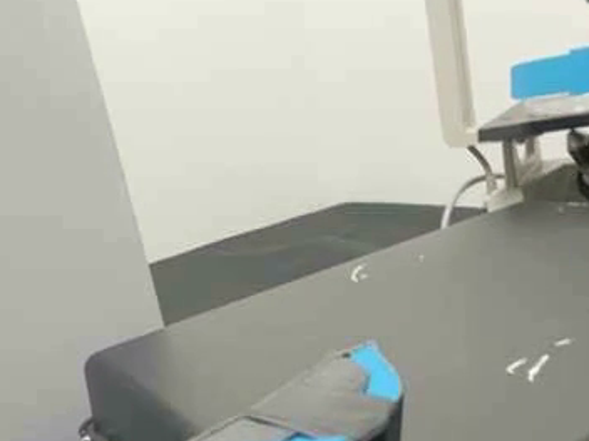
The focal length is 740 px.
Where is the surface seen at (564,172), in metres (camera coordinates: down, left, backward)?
(-0.041, -0.241, -0.694)

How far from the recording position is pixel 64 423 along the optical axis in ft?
1.428

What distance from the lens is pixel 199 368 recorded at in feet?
1.207

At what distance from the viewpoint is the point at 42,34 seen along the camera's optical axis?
1.439 ft

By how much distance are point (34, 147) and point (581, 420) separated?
32.5 cm

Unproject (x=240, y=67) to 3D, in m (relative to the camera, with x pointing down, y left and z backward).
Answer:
(-0.286, 0.103, -1.437)

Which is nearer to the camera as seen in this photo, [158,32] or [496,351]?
[496,351]

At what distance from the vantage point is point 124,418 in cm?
37.1

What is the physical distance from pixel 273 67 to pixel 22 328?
111.7cm

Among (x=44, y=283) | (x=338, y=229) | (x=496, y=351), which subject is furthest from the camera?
(x=338, y=229)

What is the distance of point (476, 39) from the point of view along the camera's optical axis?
3.959 ft

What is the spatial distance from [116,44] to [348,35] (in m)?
0.425

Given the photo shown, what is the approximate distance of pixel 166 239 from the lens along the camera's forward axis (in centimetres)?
136.6

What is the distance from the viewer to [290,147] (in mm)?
1507

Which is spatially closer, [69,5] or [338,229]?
[69,5]

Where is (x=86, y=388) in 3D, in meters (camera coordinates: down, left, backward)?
(0.103, 0.127, -0.445)

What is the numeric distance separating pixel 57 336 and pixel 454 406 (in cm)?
25.8

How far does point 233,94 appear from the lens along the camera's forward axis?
143.0 centimetres

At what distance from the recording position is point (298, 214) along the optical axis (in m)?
1.524

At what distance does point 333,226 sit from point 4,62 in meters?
0.965

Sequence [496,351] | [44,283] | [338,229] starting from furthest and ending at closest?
[338,229]
[44,283]
[496,351]

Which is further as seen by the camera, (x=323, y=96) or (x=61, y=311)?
(x=323, y=96)

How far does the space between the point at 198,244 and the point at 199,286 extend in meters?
0.270
